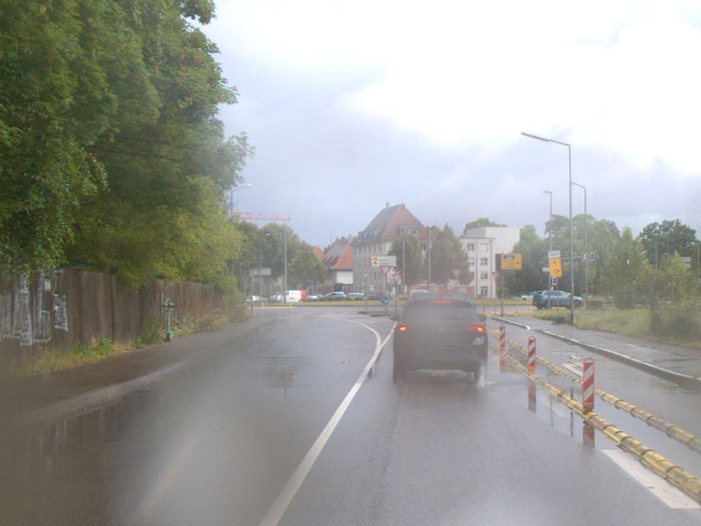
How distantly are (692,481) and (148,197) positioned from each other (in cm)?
1601

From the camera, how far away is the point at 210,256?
30.3 metres

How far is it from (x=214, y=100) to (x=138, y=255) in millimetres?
8494

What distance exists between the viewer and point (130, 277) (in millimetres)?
30066

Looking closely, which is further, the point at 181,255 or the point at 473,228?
the point at 473,228

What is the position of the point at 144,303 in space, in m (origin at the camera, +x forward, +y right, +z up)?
(33.74, -6.62, -1.25)

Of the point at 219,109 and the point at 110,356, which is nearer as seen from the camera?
the point at 219,109

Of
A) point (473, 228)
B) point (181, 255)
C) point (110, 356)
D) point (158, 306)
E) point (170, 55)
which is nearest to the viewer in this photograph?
point (170, 55)

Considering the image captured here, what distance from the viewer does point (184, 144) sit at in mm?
21695

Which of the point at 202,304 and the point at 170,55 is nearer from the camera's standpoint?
the point at 170,55

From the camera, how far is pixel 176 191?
71.2 feet

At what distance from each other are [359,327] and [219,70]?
7777mm

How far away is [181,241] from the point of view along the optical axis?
28.6 meters

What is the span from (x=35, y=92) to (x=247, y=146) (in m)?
10.8

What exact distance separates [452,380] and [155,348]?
1597 centimetres

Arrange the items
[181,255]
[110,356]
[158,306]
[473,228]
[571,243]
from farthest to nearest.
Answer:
[473,228], [571,243], [158,306], [181,255], [110,356]

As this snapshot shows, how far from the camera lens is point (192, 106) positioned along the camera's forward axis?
20654 mm

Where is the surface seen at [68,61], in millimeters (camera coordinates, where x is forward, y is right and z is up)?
(11583, -3077, 2099)

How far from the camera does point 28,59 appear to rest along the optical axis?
11031 millimetres

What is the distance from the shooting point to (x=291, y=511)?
7.73 metres

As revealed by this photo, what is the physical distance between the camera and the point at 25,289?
20640 mm

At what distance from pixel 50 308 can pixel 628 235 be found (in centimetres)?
5758

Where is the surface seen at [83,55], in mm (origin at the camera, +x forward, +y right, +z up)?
(14067, -3541, 2629)
